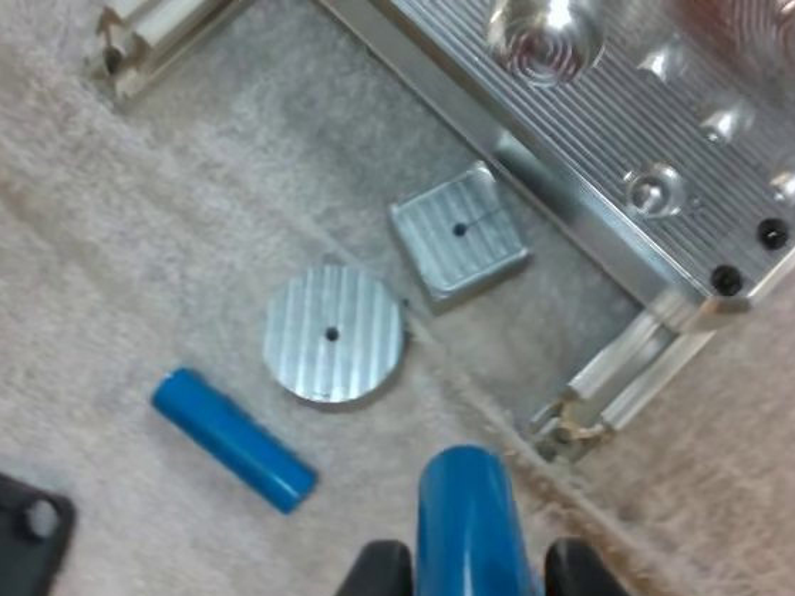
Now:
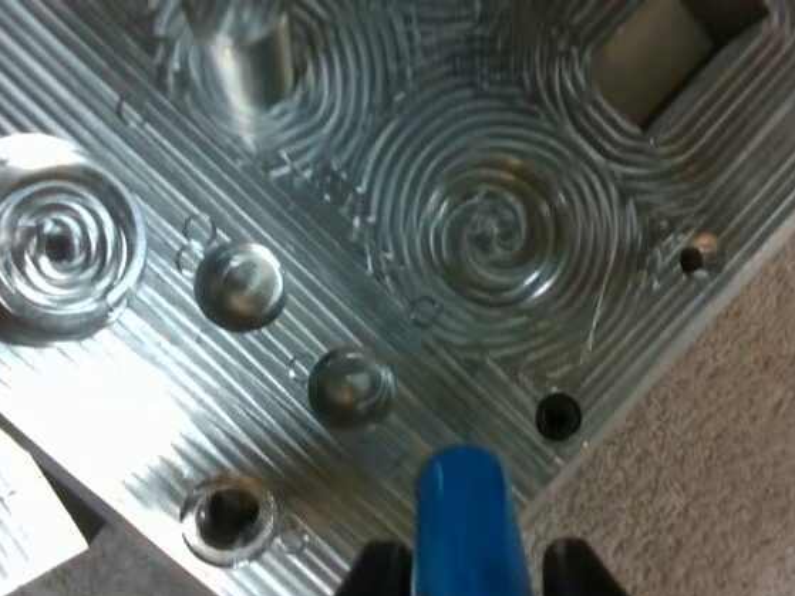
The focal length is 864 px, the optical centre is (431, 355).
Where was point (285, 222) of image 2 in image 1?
[684, 21]
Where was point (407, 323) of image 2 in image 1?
[761, 81]
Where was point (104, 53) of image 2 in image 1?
out of view
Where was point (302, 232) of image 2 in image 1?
[694, 27]
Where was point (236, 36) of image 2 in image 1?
out of view
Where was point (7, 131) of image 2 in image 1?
out of view
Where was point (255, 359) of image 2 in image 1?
[667, 98]
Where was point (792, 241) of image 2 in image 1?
out of view
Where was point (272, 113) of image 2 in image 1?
out of view
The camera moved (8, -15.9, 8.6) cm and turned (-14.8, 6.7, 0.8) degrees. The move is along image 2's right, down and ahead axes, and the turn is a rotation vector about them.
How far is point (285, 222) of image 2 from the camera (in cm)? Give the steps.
Match in image 1: (684, 21)
Lens distortion: small
Without the rotation = (684, 21) rotated by (14.8, -6.7, -0.8) degrees = (599, -260)
Parallax in y = -260 - 222 = -482 px
Pixels from centre = -260 - 355 = -615 px
Depth = (focal length * move down - pixels from centre * move ahead) / parallax = (864 * (-15.9) - (-615) * 8.6) / (-482) = (-13737.6 - (-5289)) / (-482) = -8448.6 / (-482) = 17.5 cm
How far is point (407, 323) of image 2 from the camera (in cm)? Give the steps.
Match in image 1: (761, 81)
Lens distortion: small
Without the rotation = (761, 81) rotated by (14.8, -6.7, -0.8) degrees = (677, -180)
Parallax in y = -180 - 323 = -503 px
Pixels from centre = -180 - 355 = -535 px
Depth = (focal length * move down - pixels from centre * move ahead) / parallax = (864 * (-15.9) - (-535) * 8.6) / (-503) = (-13737.6 - (-4601)) / (-503) = -9136.6 / (-503) = 18.2 cm
